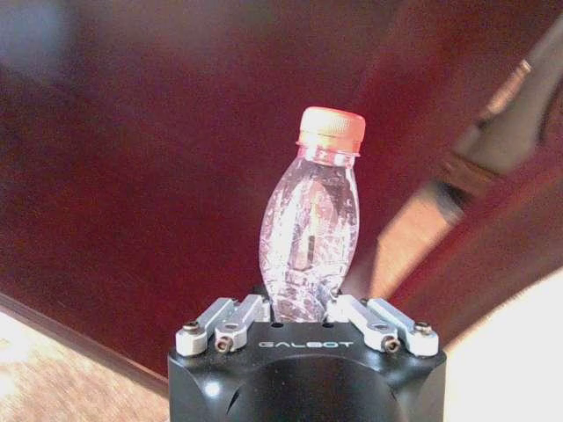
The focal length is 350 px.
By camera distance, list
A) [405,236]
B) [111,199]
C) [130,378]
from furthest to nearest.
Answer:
[405,236]
[111,199]
[130,378]

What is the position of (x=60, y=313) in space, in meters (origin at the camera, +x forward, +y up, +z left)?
(0.489, -0.144, 0.312)

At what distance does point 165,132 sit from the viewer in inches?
29.76

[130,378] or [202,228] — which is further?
[202,228]

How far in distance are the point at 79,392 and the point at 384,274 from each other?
2.066 feet

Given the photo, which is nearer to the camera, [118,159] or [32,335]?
[32,335]

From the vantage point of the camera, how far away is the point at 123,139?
75.5 centimetres

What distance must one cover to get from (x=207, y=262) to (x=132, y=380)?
8.48 inches

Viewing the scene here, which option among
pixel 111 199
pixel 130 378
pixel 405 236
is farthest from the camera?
pixel 405 236

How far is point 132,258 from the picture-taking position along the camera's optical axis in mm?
579

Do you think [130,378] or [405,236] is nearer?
[130,378]

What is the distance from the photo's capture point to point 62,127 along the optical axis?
28.87 inches

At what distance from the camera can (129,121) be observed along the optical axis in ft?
2.495

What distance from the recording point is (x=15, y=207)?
57.8 centimetres

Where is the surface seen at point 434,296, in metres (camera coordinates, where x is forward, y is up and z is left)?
(0.293, -0.071, -0.133)

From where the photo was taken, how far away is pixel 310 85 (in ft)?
1.968

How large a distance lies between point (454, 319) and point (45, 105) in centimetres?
87.2

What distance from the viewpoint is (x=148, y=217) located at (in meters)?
0.645

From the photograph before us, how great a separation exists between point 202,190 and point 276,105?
0.238 metres

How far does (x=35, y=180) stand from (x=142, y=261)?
0.861 feet

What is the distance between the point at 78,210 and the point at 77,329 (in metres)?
0.224

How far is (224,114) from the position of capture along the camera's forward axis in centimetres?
68.9

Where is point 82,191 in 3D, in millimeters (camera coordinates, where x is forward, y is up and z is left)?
(641, 42, 367)
